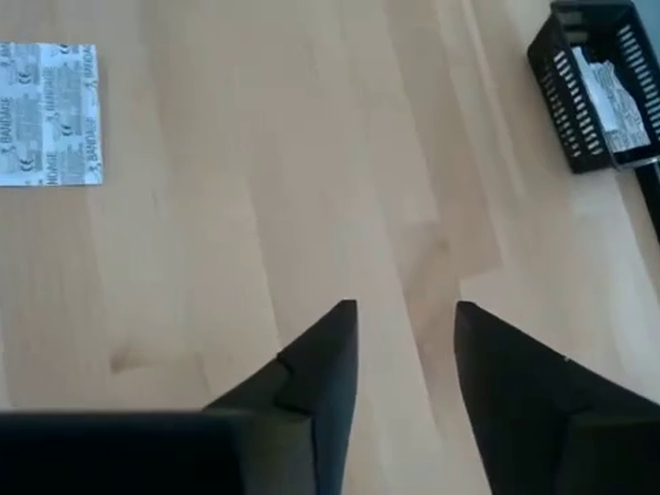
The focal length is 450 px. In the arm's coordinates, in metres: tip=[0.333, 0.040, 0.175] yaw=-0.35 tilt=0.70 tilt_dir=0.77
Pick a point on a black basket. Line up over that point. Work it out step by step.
Black basket: pixel (598, 26)
Going straight down, the gripper lands at: (282, 347)
Offset right in the image ≈ 0.285 m
Offset up in the image ≈ 0.305 m
Image right, in the arm's axes = (cos(yaw), sin(yaw)) = (cos(-0.35), sin(-0.35)) = (0.939, -0.343)
Image up, in the arm's axes = (-sin(yaw), cos(yaw)) = (0.343, 0.939)
Move = offset right * image right + offset up * image up = 0.285 * (0.939, -0.343) + 0.305 * (0.343, 0.939) = (0.372, 0.189) m
New position = tip + move = (0.333, 0.040) + (0.372, 0.189) = (0.705, 0.229) m
Length of the move = sqrt(0.372^2 + 0.189^2) = 0.417 m
Lined up before moving (within 0.02 m)? 0.417 >= 0.02, so no
